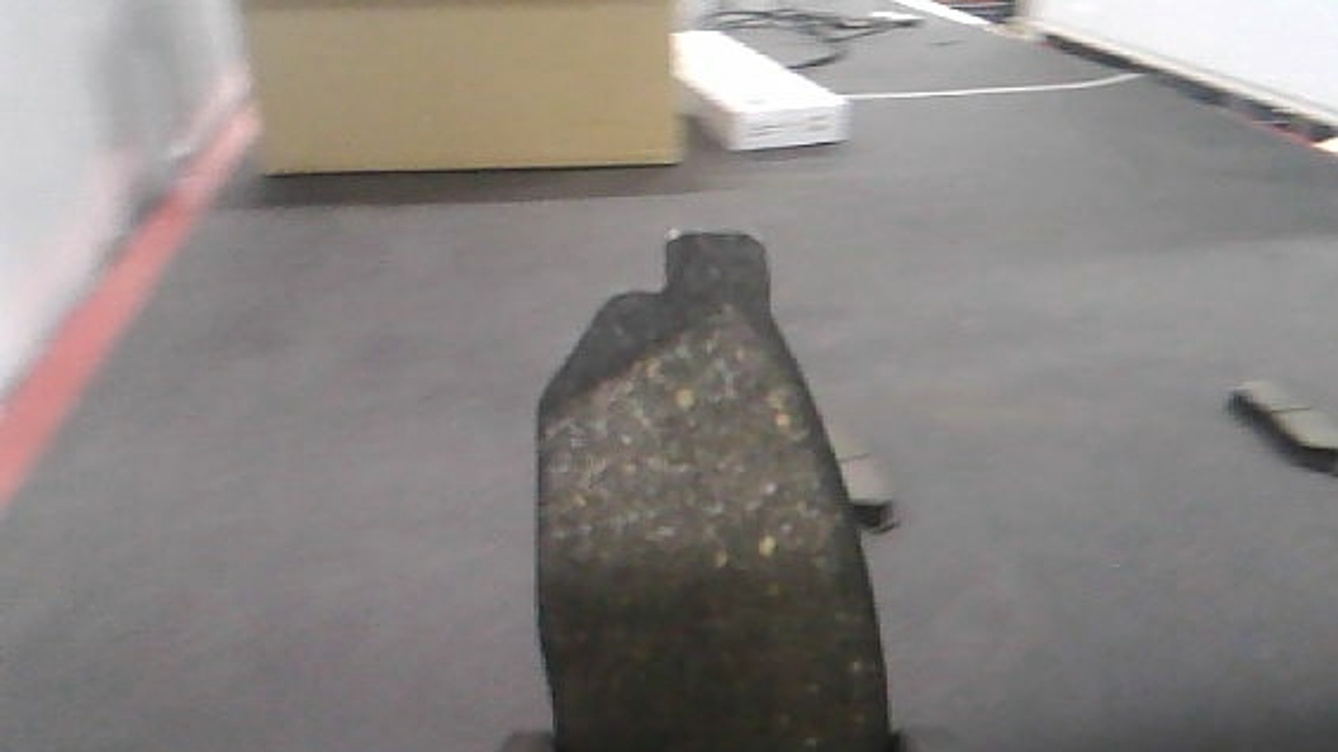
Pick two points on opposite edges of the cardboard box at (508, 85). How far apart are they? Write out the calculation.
True size ≈ 43.9 cm
Endpoints: (255, 85), (674, 85)
Size in pixels = 674 - 255 = 419 px
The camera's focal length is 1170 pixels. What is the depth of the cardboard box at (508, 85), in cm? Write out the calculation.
Depth = focal length × true size / size in pixels = 1170 × 43.9 / 419 = 122.6 cm
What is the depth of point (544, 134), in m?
1.300
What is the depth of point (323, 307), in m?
0.947
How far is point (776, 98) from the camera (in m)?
1.437
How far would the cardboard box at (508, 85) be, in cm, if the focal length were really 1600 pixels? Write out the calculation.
Depth = focal length × true size / size in pixels = 1600 × 43.9 / 419 = 167.6 cm
